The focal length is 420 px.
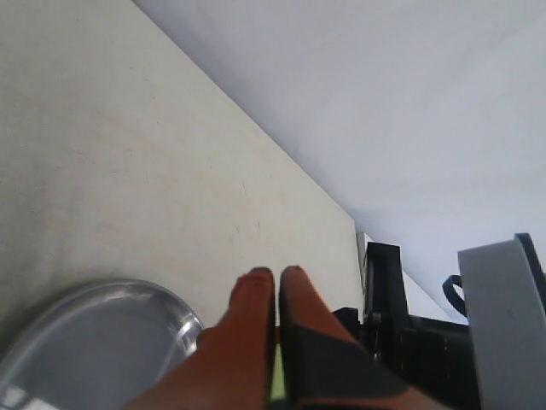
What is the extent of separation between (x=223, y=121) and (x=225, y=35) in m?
0.126

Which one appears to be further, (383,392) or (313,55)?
(313,55)

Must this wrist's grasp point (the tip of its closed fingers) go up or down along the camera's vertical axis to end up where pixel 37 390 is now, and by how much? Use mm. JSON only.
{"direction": "down", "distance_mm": 114}

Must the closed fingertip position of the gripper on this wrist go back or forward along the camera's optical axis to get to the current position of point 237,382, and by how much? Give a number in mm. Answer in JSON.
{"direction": "back", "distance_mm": 55}

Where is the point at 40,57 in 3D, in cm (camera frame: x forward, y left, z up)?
(37.8, 20.5, 11.4)

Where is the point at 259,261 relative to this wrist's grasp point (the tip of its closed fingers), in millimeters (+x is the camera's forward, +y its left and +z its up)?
(511, 19, -82)

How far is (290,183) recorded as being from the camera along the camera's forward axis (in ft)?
2.679

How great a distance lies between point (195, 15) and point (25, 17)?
0.262 metres

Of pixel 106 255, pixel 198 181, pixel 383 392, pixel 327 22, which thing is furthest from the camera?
pixel 327 22

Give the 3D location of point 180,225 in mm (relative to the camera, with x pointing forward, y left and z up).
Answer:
(489, 106, -46)

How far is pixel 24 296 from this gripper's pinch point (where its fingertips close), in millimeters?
269

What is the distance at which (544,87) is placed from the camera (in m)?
0.701

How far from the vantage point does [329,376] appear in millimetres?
67

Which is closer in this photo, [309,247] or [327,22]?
[327,22]

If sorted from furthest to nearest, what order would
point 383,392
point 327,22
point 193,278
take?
point 327,22 > point 193,278 > point 383,392

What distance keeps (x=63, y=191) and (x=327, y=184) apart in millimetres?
685

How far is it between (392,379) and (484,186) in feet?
3.300

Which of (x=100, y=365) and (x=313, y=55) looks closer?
(x=100, y=365)

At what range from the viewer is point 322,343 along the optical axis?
78mm

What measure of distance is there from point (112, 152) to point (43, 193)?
0.091m

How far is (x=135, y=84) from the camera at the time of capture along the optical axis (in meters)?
0.483

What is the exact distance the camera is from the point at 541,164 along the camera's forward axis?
882mm

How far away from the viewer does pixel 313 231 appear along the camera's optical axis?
0.856 metres

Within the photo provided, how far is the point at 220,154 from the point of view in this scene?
611 millimetres

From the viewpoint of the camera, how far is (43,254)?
1.091ft

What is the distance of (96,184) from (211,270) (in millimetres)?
183

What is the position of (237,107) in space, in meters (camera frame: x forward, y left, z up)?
(0.704, 0.057, 0.132)
